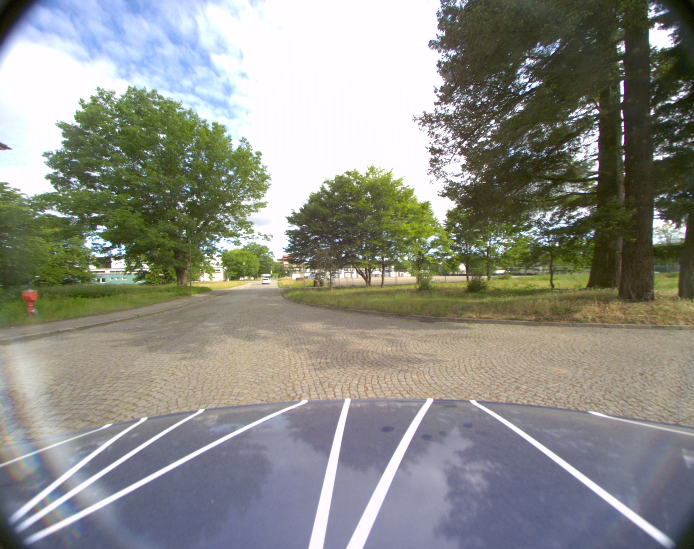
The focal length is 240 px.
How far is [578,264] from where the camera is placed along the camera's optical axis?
44.3ft

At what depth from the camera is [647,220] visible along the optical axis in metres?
7.79

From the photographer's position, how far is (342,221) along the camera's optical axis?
805 inches

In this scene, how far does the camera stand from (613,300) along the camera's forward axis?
8.90 meters

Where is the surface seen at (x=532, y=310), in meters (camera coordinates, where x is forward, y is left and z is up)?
(8.30, -6.29, -1.11)

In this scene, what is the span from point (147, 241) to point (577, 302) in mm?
24542

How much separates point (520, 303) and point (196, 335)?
11641 millimetres

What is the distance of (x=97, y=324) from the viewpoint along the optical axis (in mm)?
9547

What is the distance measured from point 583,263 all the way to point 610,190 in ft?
13.6

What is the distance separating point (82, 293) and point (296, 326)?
30615 millimetres

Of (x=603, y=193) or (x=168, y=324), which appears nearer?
(x=168, y=324)

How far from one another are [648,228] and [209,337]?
13950 mm

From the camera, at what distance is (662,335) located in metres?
6.63

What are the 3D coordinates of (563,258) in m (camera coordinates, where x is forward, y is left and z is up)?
(14.08, -12.43, 1.07)

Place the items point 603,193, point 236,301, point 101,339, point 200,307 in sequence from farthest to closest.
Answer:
point 236,301 → point 200,307 → point 603,193 → point 101,339

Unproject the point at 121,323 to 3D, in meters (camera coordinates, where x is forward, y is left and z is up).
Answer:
(10.12, 9.42, -1.91)

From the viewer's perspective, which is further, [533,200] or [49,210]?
[49,210]

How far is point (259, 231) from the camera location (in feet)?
92.3

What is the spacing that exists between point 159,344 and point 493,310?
11.0m

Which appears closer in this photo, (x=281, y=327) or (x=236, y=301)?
(x=281, y=327)

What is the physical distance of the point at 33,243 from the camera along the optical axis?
91.9 ft

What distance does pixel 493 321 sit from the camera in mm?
8085

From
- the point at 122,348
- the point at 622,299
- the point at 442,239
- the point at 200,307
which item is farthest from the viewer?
the point at 442,239
